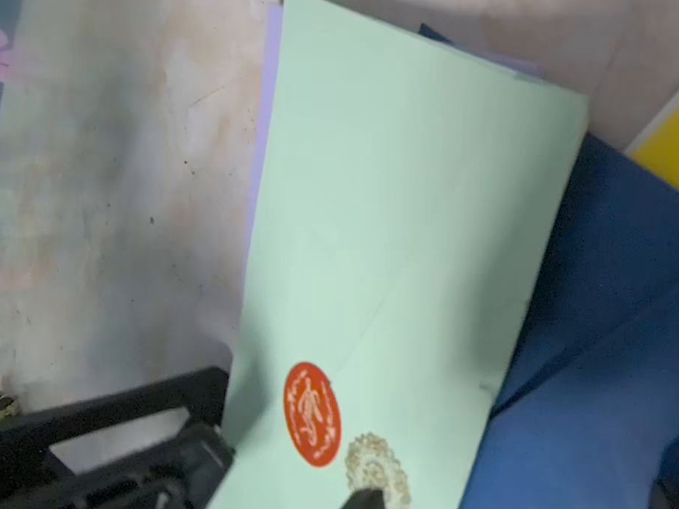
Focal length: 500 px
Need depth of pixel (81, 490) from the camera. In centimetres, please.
about 16.9 cm

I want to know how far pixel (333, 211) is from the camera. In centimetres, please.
about 14.2 cm

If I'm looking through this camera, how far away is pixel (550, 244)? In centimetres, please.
about 9.6 cm

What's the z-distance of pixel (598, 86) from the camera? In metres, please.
about 0.093 m

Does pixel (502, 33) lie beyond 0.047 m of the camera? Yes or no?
yes

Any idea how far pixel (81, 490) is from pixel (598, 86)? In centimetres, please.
about 17.0 cm

